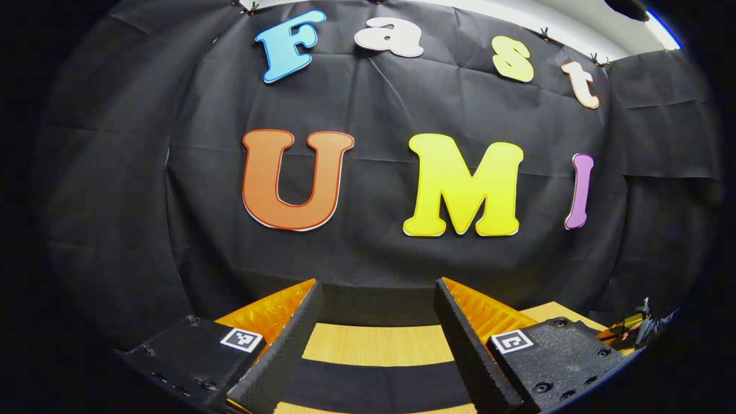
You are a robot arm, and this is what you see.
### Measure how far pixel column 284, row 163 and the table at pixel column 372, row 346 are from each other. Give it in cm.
57.4 centimetres

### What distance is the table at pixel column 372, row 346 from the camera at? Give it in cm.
49.1 centimetres

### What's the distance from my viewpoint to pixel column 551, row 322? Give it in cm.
6.1 centimetres

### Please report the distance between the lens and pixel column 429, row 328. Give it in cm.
57.4 centimetres

